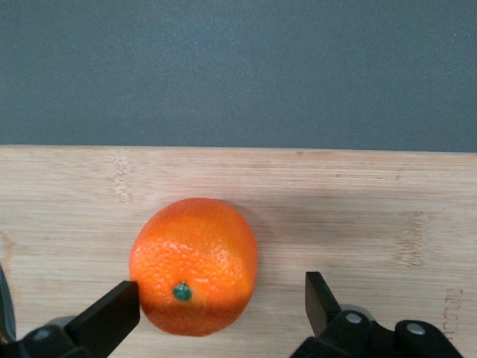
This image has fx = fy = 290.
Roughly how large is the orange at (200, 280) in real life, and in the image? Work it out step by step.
True size ≈ 6.9 cm
Edge pixels: (172, 204), (219, 329)
Apparent size = √((219 − 172)² + (329 − 204)²) = 134 px
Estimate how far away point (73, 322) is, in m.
0.104
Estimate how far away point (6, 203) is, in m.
0.191
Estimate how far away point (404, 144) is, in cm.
18.2
